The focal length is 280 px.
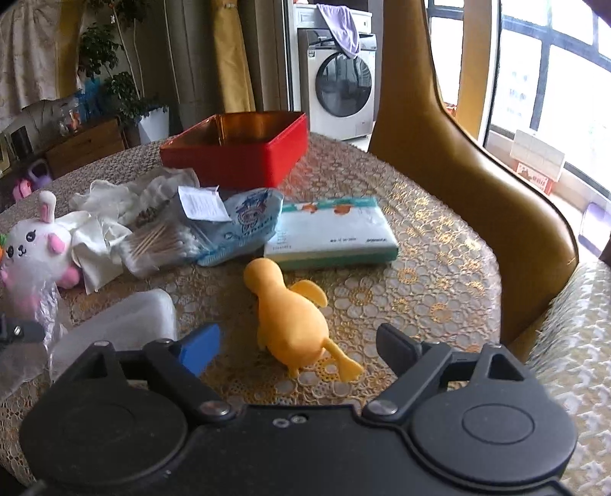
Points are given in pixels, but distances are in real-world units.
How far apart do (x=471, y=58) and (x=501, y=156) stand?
1572 millimetres

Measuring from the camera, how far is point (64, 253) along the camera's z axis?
0.221 meters

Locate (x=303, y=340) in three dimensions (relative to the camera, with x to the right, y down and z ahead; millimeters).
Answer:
(1, 48, 166)

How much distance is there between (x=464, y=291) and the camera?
22.4 centimetres

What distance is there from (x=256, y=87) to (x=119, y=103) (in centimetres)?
85.7

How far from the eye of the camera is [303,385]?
0.574 feet

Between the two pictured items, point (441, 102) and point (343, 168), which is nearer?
point (343, 168)

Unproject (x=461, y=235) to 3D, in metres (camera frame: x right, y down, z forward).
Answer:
(0.178, -0.027, 0.279)

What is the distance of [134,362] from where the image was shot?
0.254 ft

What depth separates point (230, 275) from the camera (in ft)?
0.822

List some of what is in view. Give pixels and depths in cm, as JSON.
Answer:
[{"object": "desk", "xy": [439, 282], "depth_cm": 23.4}, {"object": "red box", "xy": [244, 152], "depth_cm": 31.1}, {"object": "blue pouch", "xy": [244, 229], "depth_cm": 26.9}, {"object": "tissue pack", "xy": [332, 232], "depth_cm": 24.9}, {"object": "tan chair", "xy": [469, 160], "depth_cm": 50.9}, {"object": "duck", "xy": [290, 316], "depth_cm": 17.3}]

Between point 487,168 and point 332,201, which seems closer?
point 332,201

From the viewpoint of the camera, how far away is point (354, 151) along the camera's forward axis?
455 millimetres

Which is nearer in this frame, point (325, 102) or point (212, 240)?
point (212, 240)

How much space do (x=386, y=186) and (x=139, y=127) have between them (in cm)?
157.7

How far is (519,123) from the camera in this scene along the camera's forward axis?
4.838ft

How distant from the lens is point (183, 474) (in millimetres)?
38

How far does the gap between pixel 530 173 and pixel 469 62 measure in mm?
1356
